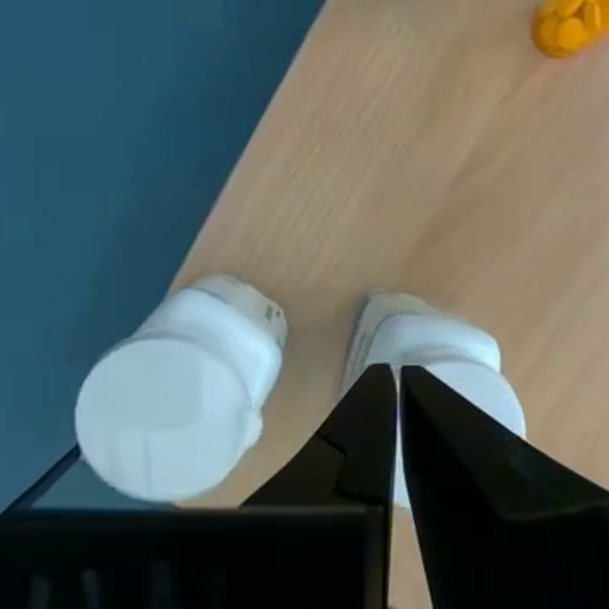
So how far away from us is the white cap at x=168, y=420 in this picture? Give it in metres. Answer in a sentence. Answer: The estimated depth of the white cap at x=168, y=420 from the camera is 0.117 metres.
How wide does the white cap at x=168, y=420 measure? Give it in metres. Answer in a sentence. Answer: The white cap at x=168, y=420 is approximately 0.037 metres in width.
Tell me the distance from the viewpoint to the white bottle at x=176, y=388. Give it in metres. Answer in a sentence. Answer: The white bottle at x=176, y=388 has a depth from the camera of 0.119 metres.
